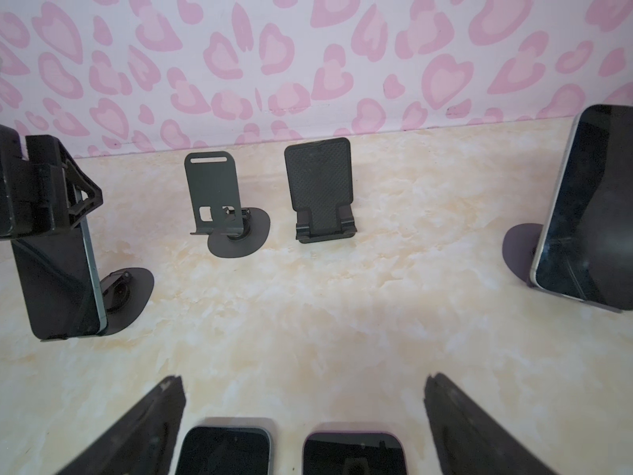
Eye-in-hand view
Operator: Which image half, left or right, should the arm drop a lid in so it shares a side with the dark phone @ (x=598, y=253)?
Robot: right
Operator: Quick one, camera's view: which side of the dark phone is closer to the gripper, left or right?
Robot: left
